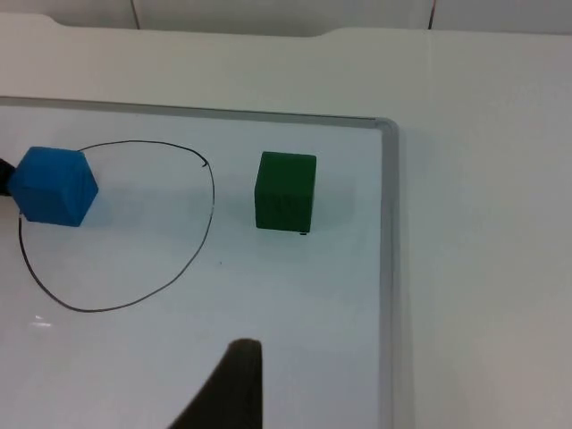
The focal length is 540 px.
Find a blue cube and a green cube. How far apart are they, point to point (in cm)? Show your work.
Blue cube: at (56, 185), depth ≈ 45.5 cm
Green cube: at (284, 191), depth ≈ 45.0 cm
Difference across the image ≈ 18.9 cm
Depth difference = 45.5 - 45.0 = 0.5 cm
Total distance = √(difference across the image² + depth difference²) = √(18.9² + 0.5²) = 18.9 cm
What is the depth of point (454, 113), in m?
0.598
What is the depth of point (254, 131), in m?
0.579
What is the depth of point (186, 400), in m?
0.386
